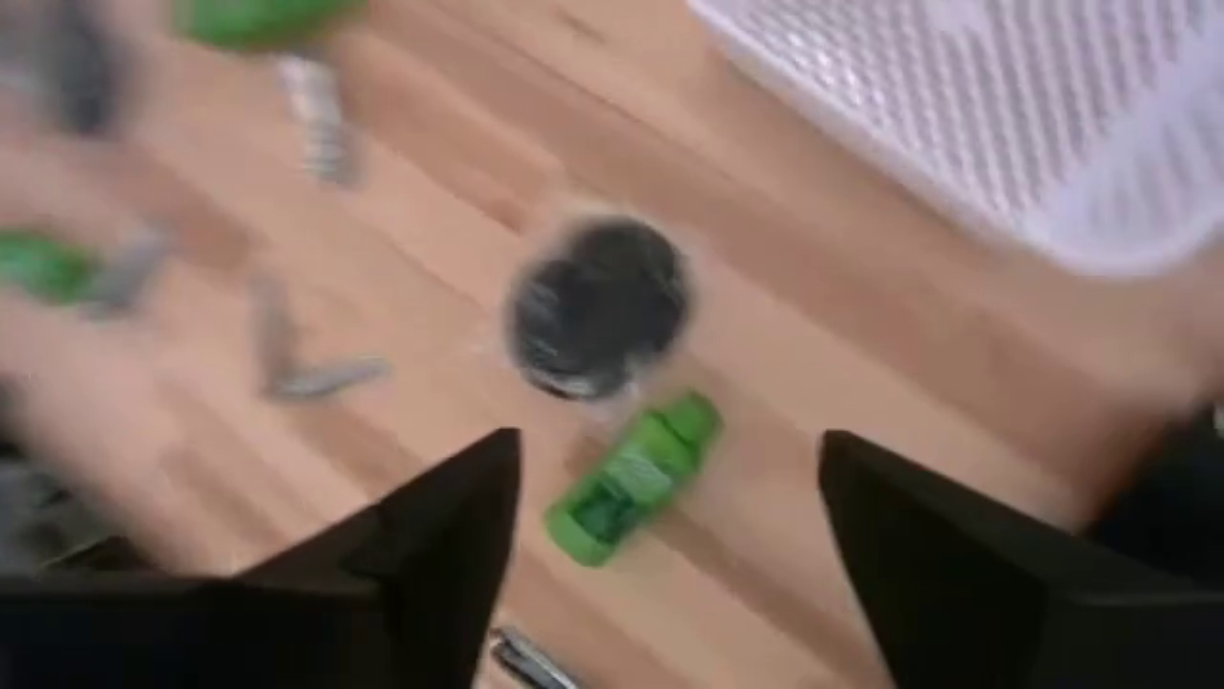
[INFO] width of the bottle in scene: 0.036 metres
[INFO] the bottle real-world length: 0.101 metres
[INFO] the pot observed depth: 0.304 metres
